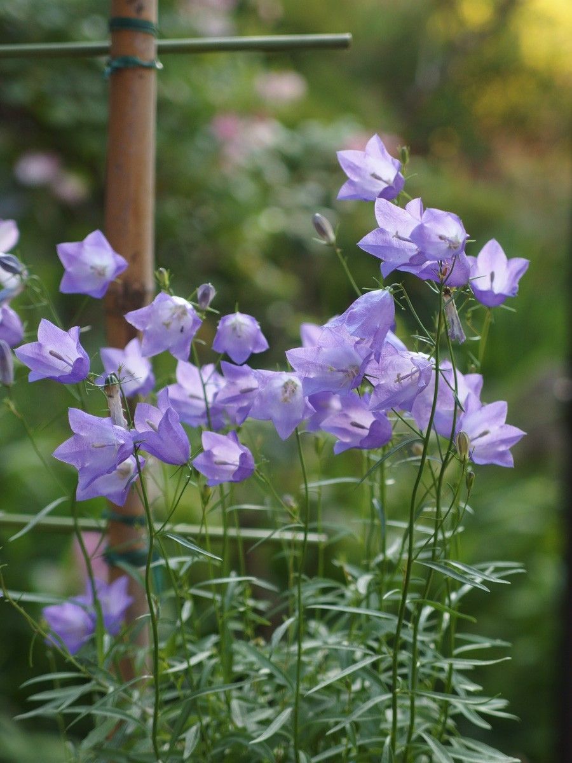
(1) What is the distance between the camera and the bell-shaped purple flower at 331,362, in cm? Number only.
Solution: 39.4
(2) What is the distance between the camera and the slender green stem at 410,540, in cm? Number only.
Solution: 39.0
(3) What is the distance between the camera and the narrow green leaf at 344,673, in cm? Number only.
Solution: 40.2
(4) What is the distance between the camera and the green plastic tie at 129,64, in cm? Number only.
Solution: 51.8
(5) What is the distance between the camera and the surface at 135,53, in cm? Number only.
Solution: 51.9
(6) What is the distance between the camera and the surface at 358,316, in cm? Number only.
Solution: 38.7
